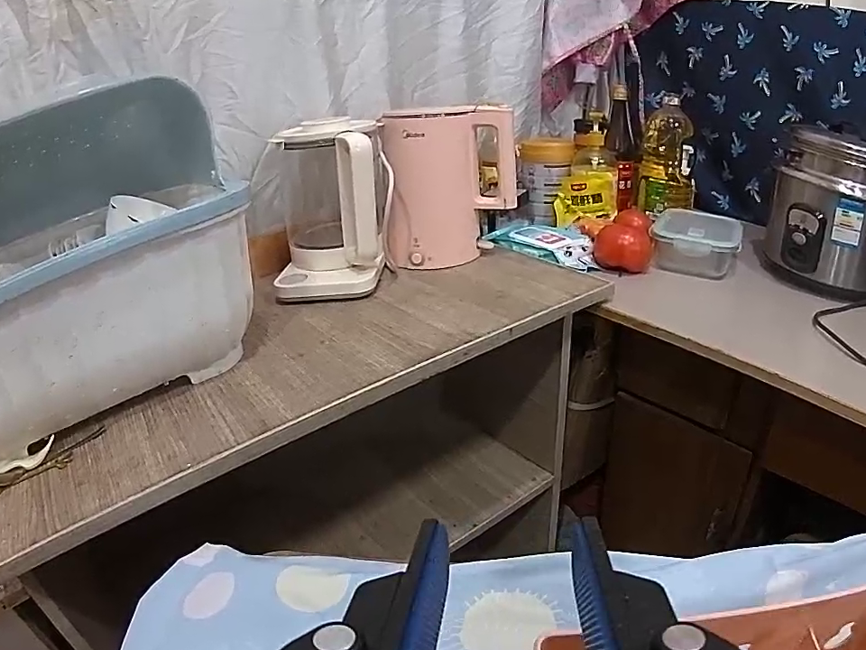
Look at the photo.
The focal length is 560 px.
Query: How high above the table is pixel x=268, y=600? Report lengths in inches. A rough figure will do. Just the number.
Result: 0
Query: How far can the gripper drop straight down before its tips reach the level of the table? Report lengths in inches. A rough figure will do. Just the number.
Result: 9
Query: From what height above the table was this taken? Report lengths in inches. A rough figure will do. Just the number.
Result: 13
